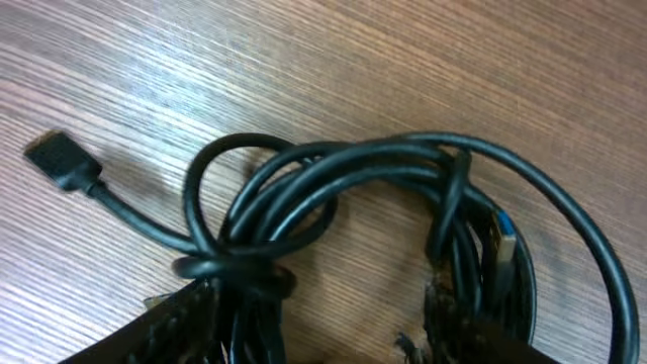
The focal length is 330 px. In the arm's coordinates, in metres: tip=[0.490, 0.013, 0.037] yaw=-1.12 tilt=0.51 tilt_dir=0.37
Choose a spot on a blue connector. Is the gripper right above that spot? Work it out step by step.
Blue connector: pixel (502, 241)
Where the gripper would land: (316, 266)
Offset right in the image ≈ 0.065 m
Offset up in the image ≈ 0.015 m
Image right, in the arm's axes = (cos(yaw), sin(yaw)) = (cos(-1.12), sin(-1.12)) = (0.436, -0.900)
Image up, in the arm's axes = (-sin(yaw), cos(yaw)) = (0.900, 0.436)
Move = offset right * image right + offset up * image up = 0.065 * (0.436, -0.900) + 0.015 * (0.900, 0.436) = (0.042, -0.052) m
New position = tip + move = (0.490, 0.013) + (0.042, -0.052) = (0.532, -0.039) m
Distance to move = sqrt(0.042^2 + (-0.052)^2) = 0.067 m
Lined up (within 0.02 m)? 0.067 >= 0.02, so no
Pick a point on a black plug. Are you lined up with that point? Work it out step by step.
Black plug: pixel (61, 163)
Where the gripper would land: (316, 266)
Offset right in the image ≈ -0.103 m
Offset up in the image ≈ 0.043 m
Image right, in the arm's axes = (cos(yaw), sin(yaw)) = (cos(-1.12), sin(-1.12)) = (0.436, -0.900)
Image up, in the arm's axes = (-sin(yaw), cos(yaw)) = (0.900, 0.436)
Move = offset right * image right + offset up * image up = -0.103 * (0.436, -0.900) + 0.043 * (0.900, 0.436) = (-0.006, 0.111) m
New position = tip + move = (0.490, 0.013) + (-0.006, 0.111) = (0.484, 0.124) m
Distance to move = sqrt((-0.006)^2 + 0.111^2) = 0.111 m
Lined up (within 0.02 m)? 0.111 >= 0.02, so no
